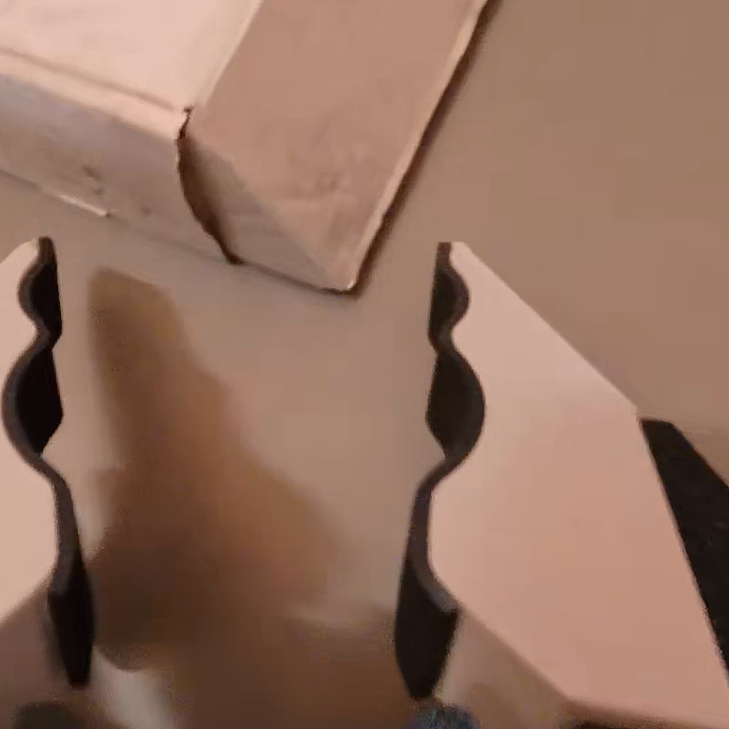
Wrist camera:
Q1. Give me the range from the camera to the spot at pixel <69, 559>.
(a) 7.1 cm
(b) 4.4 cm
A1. (a) 7.1 cm

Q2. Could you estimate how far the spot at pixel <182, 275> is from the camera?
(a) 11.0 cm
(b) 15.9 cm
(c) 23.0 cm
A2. (b) 15.9 cm

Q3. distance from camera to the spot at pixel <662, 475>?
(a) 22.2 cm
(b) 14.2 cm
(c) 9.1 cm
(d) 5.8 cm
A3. (c) 9.1 cm

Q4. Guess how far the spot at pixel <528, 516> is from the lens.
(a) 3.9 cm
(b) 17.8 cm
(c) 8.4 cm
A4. (c) 8.4 cm

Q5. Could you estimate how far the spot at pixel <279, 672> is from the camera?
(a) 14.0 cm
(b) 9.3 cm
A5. (a) 14.0 cm

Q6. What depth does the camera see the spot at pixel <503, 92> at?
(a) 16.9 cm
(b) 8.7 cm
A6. (a) 16.9 cm

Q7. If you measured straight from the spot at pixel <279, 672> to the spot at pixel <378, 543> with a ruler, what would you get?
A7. 2.9 cm.

